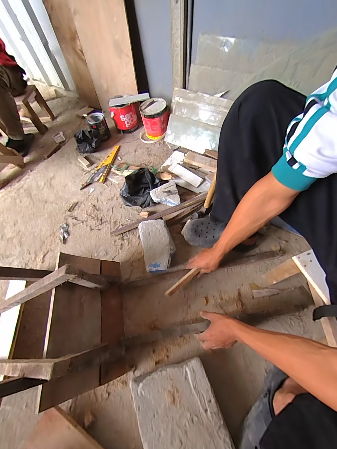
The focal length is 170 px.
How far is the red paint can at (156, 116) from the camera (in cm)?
102.9
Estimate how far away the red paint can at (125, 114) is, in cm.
108.1
